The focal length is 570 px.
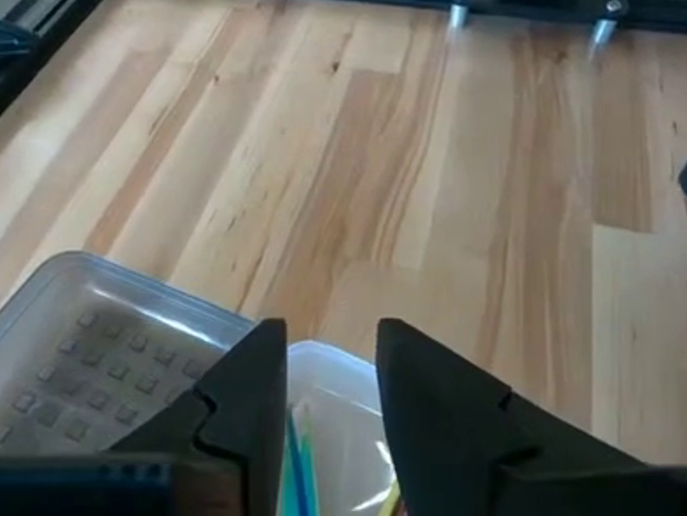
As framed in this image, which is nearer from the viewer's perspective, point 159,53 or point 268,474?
point 268,474

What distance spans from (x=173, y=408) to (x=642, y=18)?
1.669ft

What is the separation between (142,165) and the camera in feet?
1.25

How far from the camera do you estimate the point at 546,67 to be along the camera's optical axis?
438 mm

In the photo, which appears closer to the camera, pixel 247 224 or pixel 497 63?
pixel 247 224

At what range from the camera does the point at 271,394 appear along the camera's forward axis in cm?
7.6

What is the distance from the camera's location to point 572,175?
370 millimetres

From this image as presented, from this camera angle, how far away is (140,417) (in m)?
0.27

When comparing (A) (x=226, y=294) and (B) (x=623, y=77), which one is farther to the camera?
(B) (x=623, y=77)

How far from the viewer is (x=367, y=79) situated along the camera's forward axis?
434 mm

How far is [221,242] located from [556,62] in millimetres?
292

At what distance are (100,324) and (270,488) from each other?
24.6 cm

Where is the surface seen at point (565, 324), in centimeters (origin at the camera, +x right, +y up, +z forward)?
(11.4, -3.4, 30.5)

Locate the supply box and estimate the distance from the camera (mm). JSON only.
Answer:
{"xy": [327, 390], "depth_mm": 277}

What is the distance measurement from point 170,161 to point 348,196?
12.7 centimetres

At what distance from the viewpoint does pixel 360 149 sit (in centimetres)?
38.7

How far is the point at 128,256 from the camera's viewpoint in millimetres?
330

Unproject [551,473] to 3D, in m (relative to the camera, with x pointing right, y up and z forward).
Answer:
(0.020, -0.021, 0.058)
